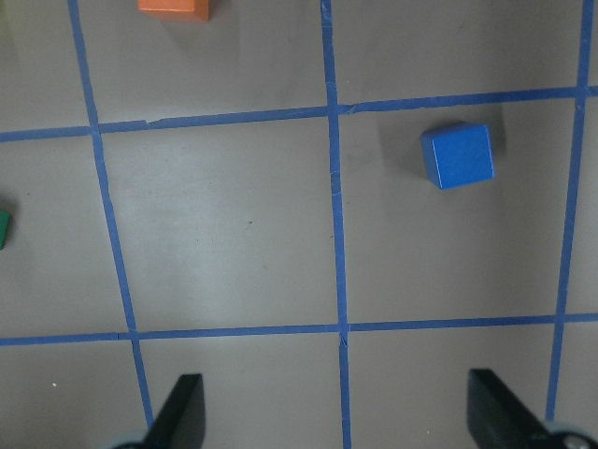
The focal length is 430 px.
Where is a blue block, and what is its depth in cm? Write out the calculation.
Position in the image: (458, 152)
Endpoints: (425, 162), (490, 148)
Size in pixels = √((490 - 425)² + (162 - 148)²) = 66 px
Physical size ≈ 5.8 cm
Depth = focal length · physical size / size in pixels = 430 · 5.8 / 66 = 37.8 cm
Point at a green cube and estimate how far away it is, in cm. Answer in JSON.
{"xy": [5, 215], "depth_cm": 47.4}
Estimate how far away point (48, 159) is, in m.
0.460
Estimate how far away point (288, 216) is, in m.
0.463
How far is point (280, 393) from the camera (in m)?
0.524
